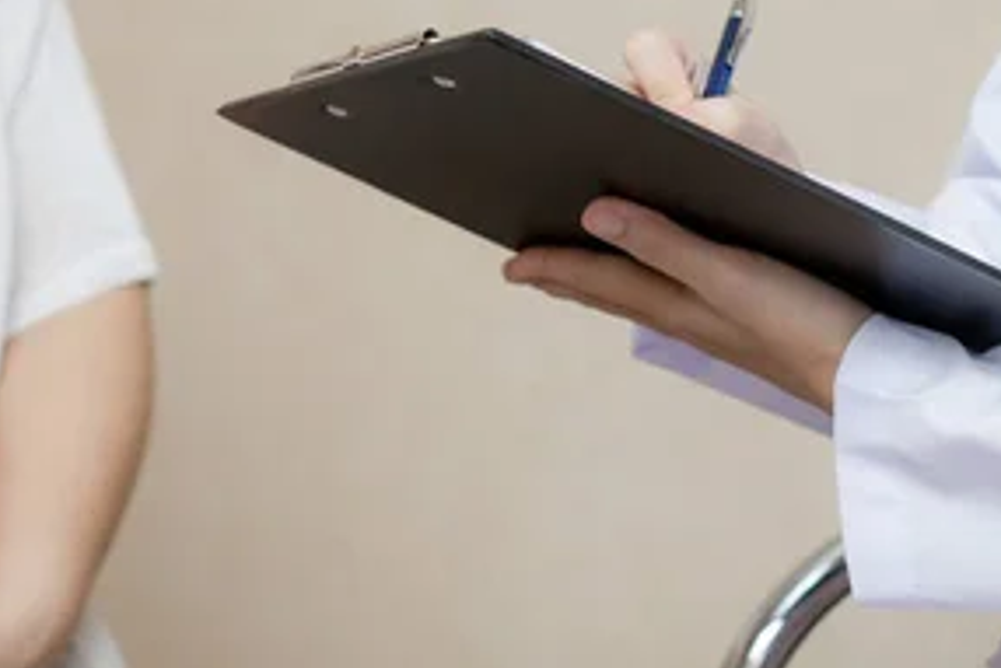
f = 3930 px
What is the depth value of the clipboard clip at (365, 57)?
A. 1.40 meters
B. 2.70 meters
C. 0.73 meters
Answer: A.
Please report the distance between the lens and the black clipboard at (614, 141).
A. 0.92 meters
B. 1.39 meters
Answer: B.
